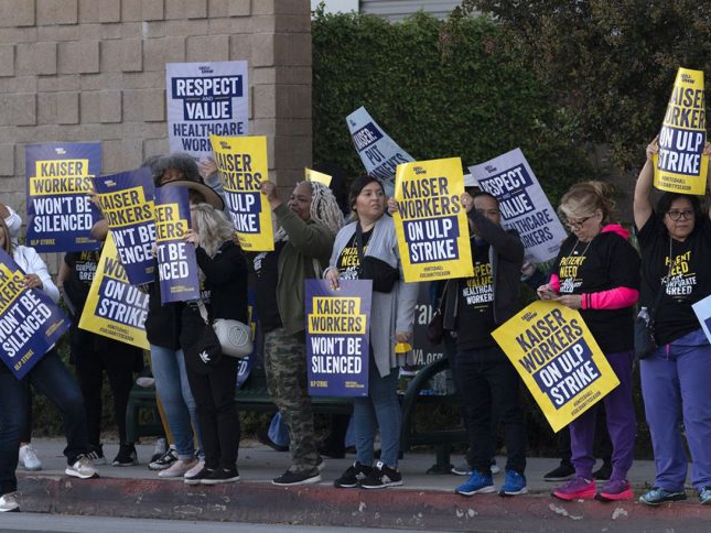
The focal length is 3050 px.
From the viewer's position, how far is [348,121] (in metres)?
22.8

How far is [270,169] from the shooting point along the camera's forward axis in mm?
26148

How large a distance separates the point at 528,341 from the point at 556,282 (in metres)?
0.38

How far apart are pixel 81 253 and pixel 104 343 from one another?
86 cm

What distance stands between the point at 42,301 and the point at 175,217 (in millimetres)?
1065

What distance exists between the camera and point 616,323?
55.8ft

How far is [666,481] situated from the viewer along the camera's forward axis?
16.3 m

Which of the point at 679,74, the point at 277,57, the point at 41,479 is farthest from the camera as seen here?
the point at 277,57

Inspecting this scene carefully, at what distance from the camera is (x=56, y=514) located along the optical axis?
19.4m

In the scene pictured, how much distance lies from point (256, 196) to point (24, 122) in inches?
393

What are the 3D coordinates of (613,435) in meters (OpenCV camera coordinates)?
(1.43, 0.94, 16.96)

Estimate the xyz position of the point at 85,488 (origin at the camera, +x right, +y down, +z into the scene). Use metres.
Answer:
(-1.72, 1.42, 19.47)

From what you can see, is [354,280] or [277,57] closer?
[354,280]

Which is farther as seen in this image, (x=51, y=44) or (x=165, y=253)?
(x=51, y=44)

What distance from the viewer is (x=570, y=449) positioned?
63.6 ft

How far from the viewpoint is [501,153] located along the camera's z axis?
28771 mm

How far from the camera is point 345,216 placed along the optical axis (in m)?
21.8

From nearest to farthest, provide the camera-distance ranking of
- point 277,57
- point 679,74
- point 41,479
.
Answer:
point 679,74, point 41,479, point 277,57

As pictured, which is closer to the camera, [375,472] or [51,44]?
[375,472]

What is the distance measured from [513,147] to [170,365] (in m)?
9.79

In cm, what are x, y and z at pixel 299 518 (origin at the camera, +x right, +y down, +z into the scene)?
(-33, 150, 1818)

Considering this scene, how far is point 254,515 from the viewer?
18412 mm

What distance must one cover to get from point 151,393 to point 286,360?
8.66ft
